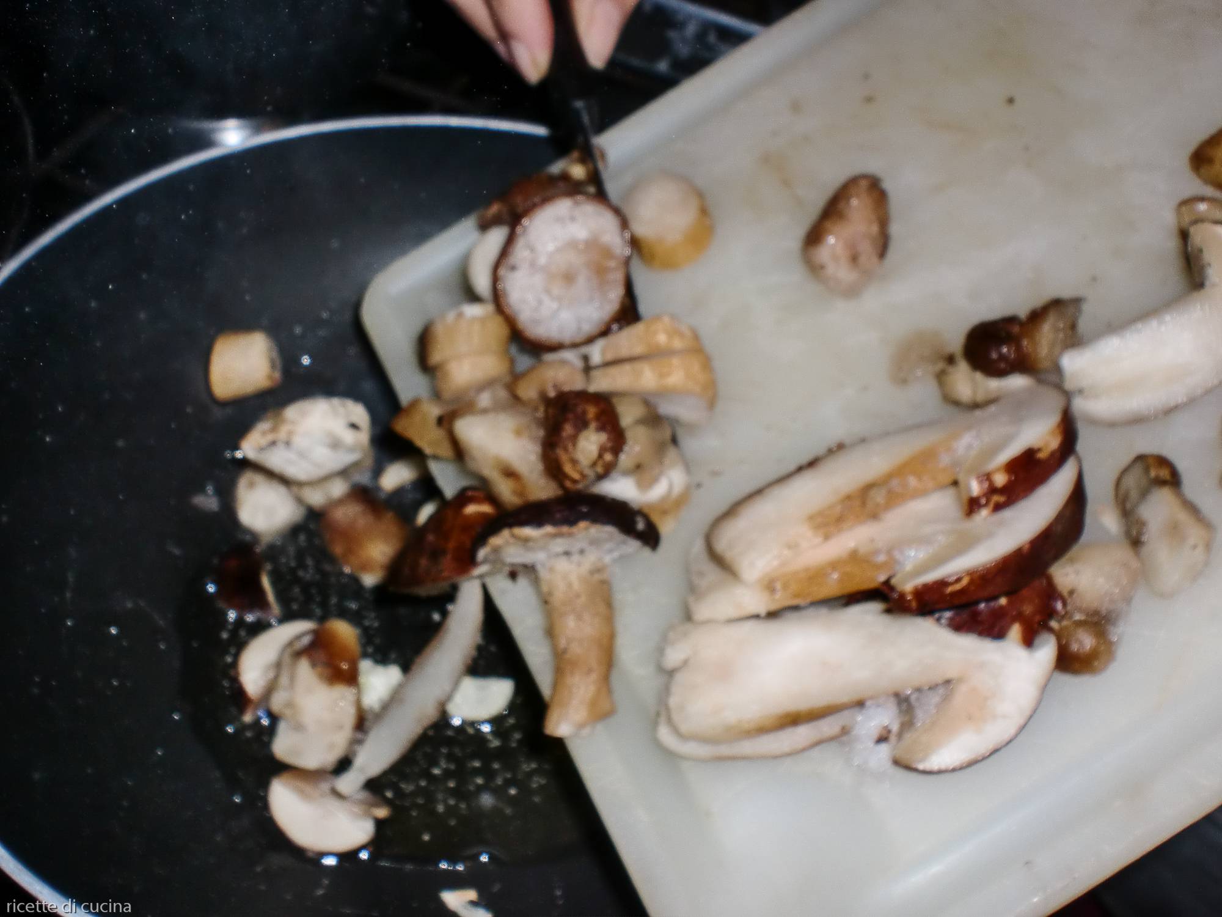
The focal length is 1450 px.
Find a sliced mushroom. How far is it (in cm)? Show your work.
Position in the image: (849, 676)
Edge pixels: (662, 665), (1040, 687)
Size in the image = sqrt((1040 - 662)**2 + (687 - 665)**2) = 379 px
Actual size ~ 10.6 cm
Depth = focal length * actual size / size in the image = 1450 * 10.6 / 379 = 40.6 cm
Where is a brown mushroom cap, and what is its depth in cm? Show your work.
Position in the image: (566, 529)
Edge pixels: (475, 539), (651, 522)
Size in the image = sqrt((651 - 475)**2 + (539 - 522)**2) = 177 px
Actual size ~ 4.9 cm
Depth = focal length * actual size / size in the image = 1450 * 4.9 / 177 = 40.1 cm
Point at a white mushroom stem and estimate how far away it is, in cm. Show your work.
Position in the image: (420, 692)
Edge pixels: (349, 795), (481, 584)
Size in the image = sqrt((481 - 349)**2 + (795 - 584)**2) = 249 px
Actual size ~ 7.8 cm
Depth = focal length * actual size / size in the image = 1450 * 7.8 / 249 = 45.4 cm
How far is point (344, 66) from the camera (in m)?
0.493
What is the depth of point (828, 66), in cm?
47.9
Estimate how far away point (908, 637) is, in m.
0.403
